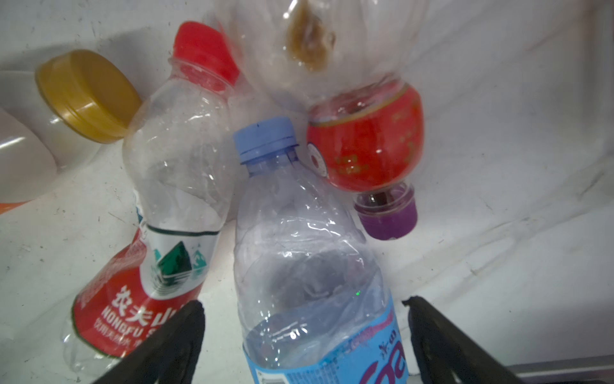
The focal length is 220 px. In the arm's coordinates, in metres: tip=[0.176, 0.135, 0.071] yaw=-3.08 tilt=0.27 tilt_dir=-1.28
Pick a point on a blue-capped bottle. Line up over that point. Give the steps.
Blue-capped bottle: pixel (318, 319)
Going straight down, the gripper lands at: (302, 285)
Offset right in the image: about 0.008 m
Offset up in the image: about -0.016 m
Image right, in the arm's axes = (cos(yaw), sin(yaw)) = (cos(-3.08), sin(-3.08)) = (-0.998, -0.062)
Image up, in the arm's axes = (-sin(yaw), cos(yaw)) = (0.062, -0.998)
Move = offset right * image right + offset up * image up = 0.008 * (-0.998, -0.062) + (-0.016) * (0.062, -0.998) = (-0.009, 0.015) m
New position = tip + move = (0.176, 0.135) + (-0.009, 0.015) = (0.167, 0.150) m
Length of the move = sqrt((-0.009)^2 + 0.015^2) = 0.017 m
Lined up to begin with (within 0.02 m)? 0.017 < 0.02, so yes
